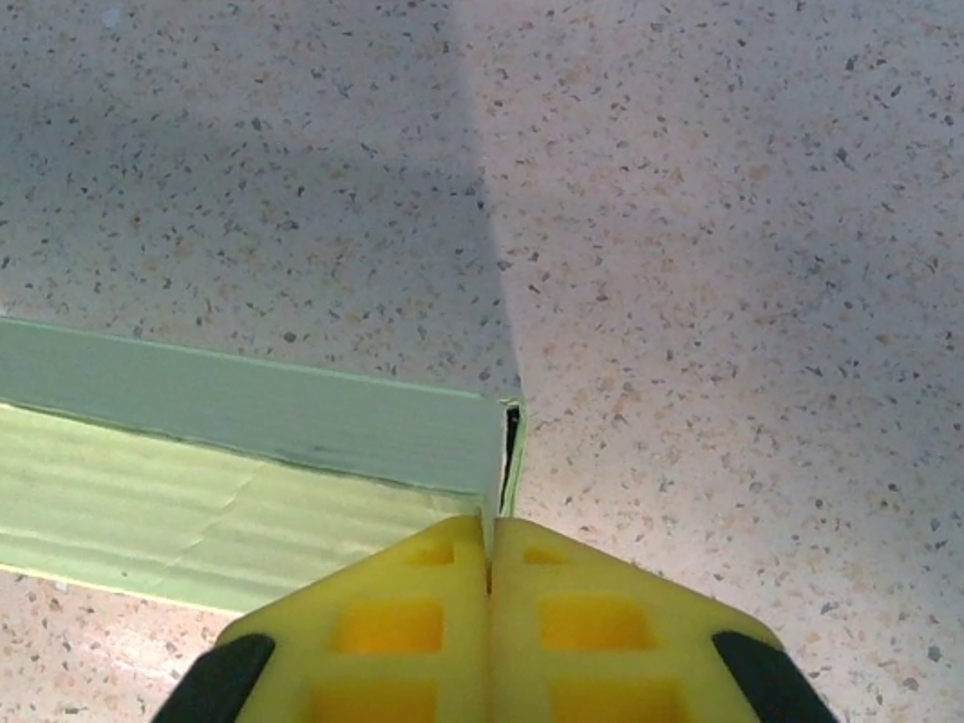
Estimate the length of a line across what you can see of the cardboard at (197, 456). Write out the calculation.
Physical size: about 4.1 cm
Opposite edges: (174, 600), (214, 352)
Apparent size = sqrt((214 - 174)^2 + (600 - 352)^2) = 251 px
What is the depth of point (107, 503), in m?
0.109
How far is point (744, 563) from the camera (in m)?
0.198
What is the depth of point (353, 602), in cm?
7.1
